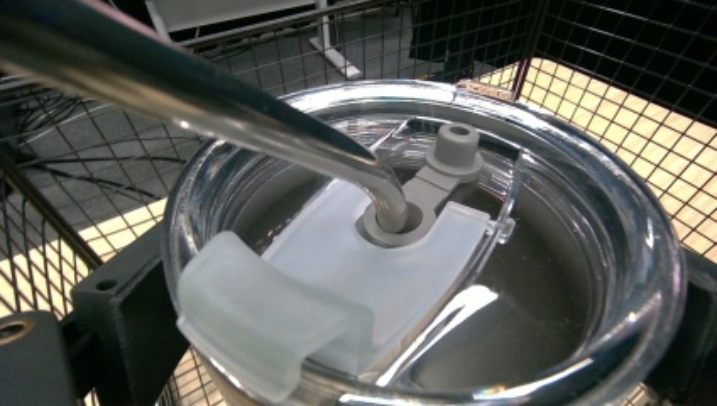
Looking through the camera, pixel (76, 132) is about 149 cm away.
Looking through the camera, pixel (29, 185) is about 15 cm away.
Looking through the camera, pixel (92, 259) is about 19 cm away.
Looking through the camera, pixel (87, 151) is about 141 cm away.
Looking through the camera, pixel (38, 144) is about 143 cm away.
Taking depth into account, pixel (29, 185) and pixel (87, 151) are 156 cm apart.
